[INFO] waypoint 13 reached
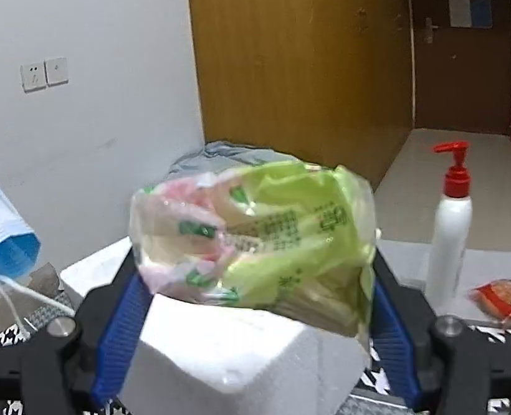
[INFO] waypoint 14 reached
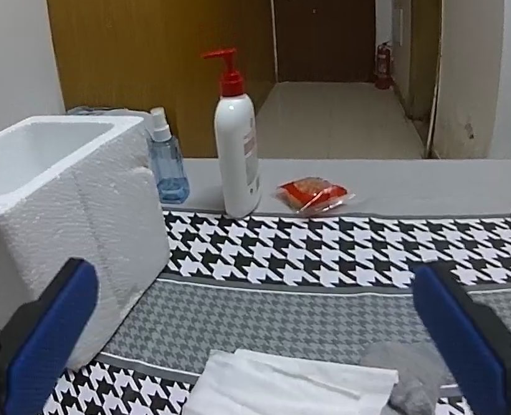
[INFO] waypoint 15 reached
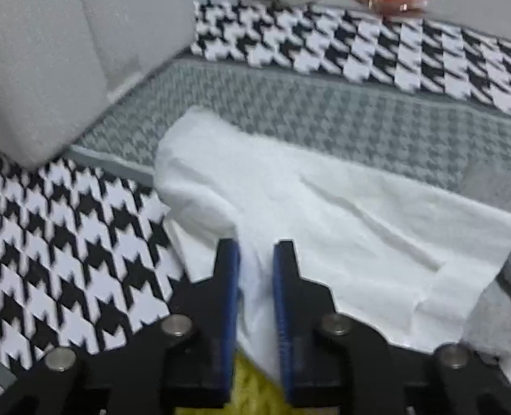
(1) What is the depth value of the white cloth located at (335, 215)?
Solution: 12.8 cm
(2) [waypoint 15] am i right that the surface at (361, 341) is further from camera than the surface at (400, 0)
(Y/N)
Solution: N
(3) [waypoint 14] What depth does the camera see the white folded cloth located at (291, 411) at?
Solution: 21.5 cm
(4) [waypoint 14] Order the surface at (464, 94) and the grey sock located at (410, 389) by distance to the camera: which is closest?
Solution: The grey sock located at (410, 389)
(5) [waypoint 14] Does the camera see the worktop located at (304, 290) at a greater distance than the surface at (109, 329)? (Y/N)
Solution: Y
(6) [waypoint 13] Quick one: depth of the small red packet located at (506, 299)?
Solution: 35.6 cm
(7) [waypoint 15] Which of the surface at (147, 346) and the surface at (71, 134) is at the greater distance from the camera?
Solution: The surface at (71, 134)
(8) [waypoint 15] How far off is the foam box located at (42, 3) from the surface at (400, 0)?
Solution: 28.7 cm
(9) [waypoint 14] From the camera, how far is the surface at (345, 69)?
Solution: 366.6 cm
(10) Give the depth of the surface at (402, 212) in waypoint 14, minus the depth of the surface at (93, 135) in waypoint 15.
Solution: 22.6 cm
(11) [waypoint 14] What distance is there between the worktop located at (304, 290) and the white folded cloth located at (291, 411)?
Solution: 15.4 cm
